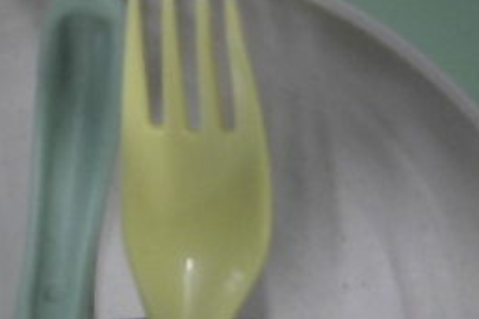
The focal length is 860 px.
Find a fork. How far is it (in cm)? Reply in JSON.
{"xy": [195, 180], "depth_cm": 15.0}
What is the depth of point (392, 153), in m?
0.17
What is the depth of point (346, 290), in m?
0.18
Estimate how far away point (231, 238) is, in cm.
14.9
